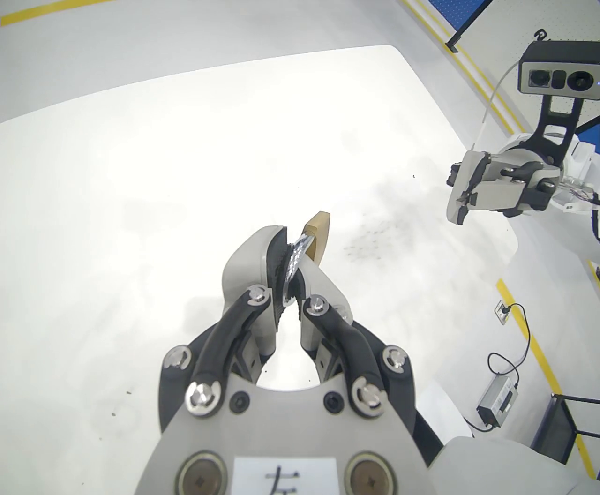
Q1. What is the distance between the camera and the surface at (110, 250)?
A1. Seen from the camera, the surface at (110, 250) lies at a depth of 24.1 cm.

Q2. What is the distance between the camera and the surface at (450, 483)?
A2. Seen from the camera, the surface at (450, 483) lies at a depth of 31.2 cm.

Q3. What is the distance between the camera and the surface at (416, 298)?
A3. Seen from the camera, the surface at (416, 298) lies at a depth of 36.5 cm.

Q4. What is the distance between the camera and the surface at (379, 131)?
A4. Seen from the camera, the surface at (379, 131) lies at a depth of 43.0 cm.

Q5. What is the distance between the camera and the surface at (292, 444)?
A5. Seen from the camera, the surface at (292, 444) lies at a depth of 5.1 cm.

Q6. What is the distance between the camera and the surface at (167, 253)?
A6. Seen from the camera, the surface at (167, 253) lies at a depth of 25.9 cm.

